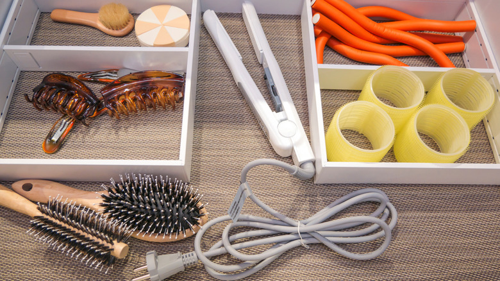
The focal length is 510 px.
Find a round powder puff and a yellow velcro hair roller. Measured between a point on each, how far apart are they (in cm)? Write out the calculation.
Round powder puff: at (163, 27), depth: about 60.8 cm
Yellow velcro hair roller: at (438, 132), depth: about 56.1 cm
Offset in the image plane: about 33.7 cm
Depth offset = 60.8 - 56.1 = 4.7 cm
Distance = sqrt(offset in the image plane^2 + depth offset^2) = sqrt(33.7^2 + 4.7^2) = 34.0 cm
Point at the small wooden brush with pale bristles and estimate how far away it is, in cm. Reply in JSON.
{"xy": [100, 19], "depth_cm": 61.8}
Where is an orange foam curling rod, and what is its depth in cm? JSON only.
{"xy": [375, 46], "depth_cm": 61.0}
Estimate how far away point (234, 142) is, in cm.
57.7
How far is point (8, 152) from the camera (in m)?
0.558
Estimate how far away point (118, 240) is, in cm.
50.2
